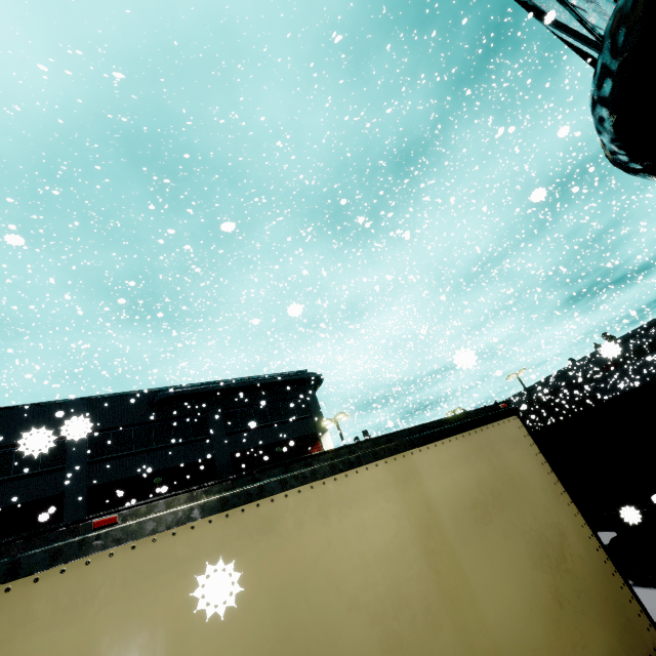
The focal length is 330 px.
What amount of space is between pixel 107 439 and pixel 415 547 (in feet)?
76.9

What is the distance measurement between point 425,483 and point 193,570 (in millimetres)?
2195

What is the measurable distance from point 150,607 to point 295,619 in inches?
37.4

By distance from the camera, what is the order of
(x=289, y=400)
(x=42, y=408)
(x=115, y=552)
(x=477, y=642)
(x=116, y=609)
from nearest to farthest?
(x=116, y=609) → (x=115, y=552) → (x=477, y=642) → (x=42, y=408) → (x=289, y=400)

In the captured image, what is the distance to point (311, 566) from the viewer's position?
8.14 ft

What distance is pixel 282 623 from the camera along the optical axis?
222cm

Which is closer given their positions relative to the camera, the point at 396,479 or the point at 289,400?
the point at 396,479

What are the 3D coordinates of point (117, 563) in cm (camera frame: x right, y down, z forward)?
(-132, 148, 206)

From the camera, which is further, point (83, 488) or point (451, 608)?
point (83, 488)

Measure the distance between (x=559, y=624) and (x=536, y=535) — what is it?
0.71 meters

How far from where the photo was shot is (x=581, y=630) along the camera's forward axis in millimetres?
3061

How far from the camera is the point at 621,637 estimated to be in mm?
3193

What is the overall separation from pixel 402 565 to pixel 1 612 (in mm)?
2619

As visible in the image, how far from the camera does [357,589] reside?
2512 millimetres

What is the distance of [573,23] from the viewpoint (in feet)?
32.5

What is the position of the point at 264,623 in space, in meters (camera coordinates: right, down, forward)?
(-0.42, 1.97, 2.18)

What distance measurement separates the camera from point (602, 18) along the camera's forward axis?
24.7 ft

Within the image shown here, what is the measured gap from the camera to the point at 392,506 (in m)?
3.02

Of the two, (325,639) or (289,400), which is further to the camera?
(289,400)

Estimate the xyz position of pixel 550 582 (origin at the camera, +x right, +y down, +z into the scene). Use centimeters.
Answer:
(219, 250, 322)

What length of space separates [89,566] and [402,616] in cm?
223

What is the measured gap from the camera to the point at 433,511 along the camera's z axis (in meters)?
3.15

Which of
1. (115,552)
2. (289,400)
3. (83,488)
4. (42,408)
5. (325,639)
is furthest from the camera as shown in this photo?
(289,400)
